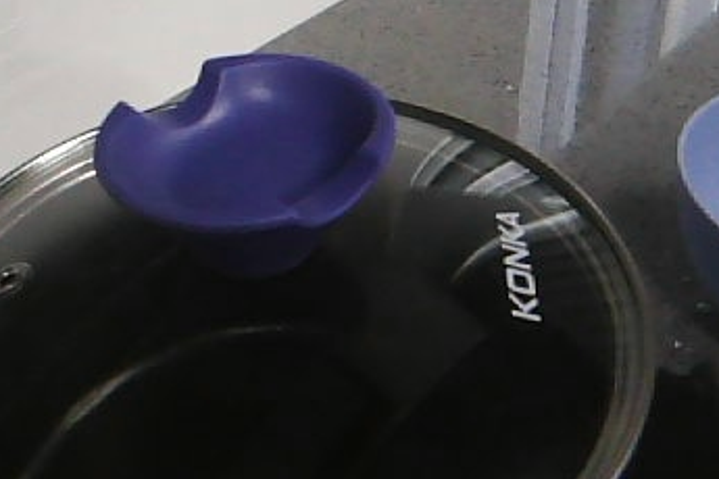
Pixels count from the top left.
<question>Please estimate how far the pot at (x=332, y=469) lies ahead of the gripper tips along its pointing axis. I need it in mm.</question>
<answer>55 millimetres</answer>
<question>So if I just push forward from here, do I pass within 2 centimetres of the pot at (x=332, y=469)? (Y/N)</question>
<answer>N</answer>
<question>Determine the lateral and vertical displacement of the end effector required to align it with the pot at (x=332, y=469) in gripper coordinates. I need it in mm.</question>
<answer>right 5 millimetres, down 48 millimetres</answer>
